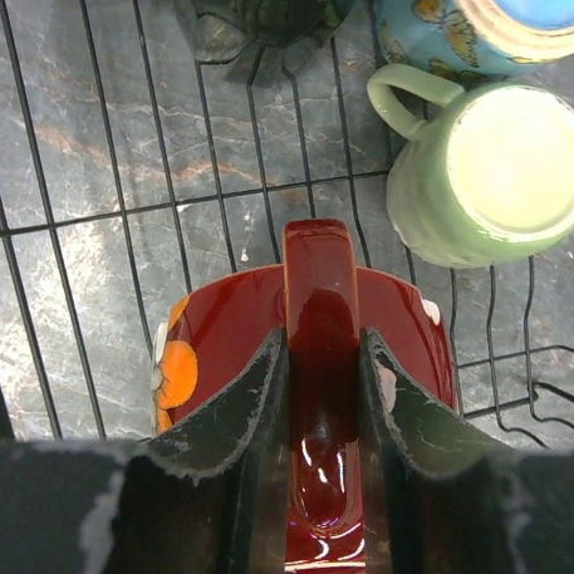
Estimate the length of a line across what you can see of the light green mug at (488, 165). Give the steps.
Real size ≈ 7.9 cm
Opposite edges: (476, 90), (504, 261)
Size in pixels = √((504 − 476)² + (261 − 90)²) = 173 px
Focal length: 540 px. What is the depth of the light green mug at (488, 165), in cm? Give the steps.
Depth = focal length × real size / size in pixels = 540 × 7.9 / 173 = 24.7 cm
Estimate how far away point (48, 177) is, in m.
0.308
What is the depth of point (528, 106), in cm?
24.5
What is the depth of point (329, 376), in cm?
13.0
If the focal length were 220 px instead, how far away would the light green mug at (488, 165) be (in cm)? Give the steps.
Depth = focal length × real size / size in pixels = 220 × 7.9 / 173 = 10.0 cm
